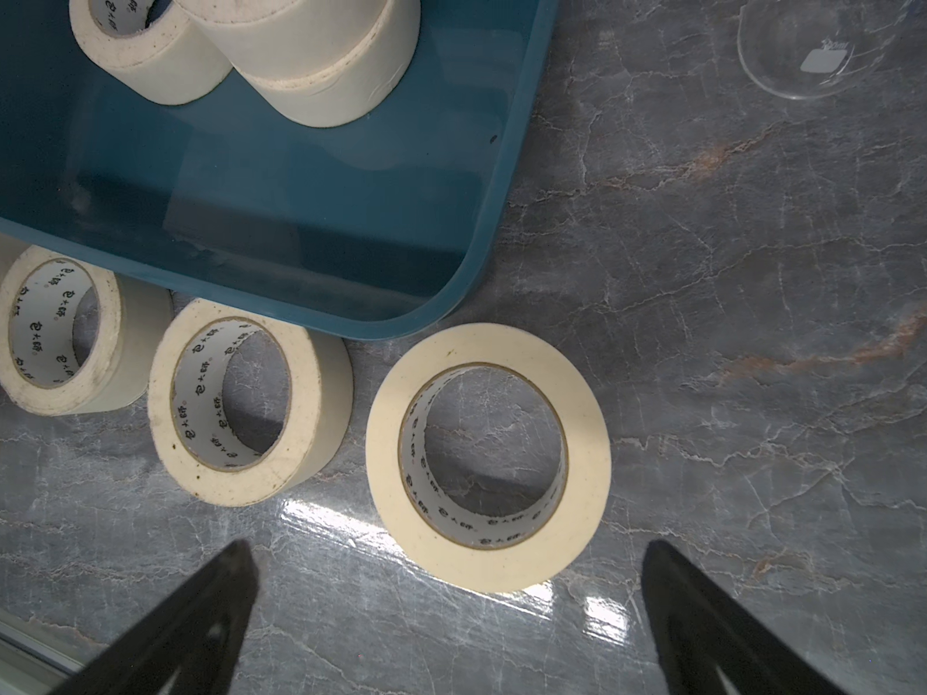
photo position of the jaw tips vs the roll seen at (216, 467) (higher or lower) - Lower.
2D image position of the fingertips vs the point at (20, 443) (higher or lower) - Lower.
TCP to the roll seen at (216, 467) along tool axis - 10 cm.
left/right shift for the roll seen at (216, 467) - 13 cm left.
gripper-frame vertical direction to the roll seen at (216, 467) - Down.
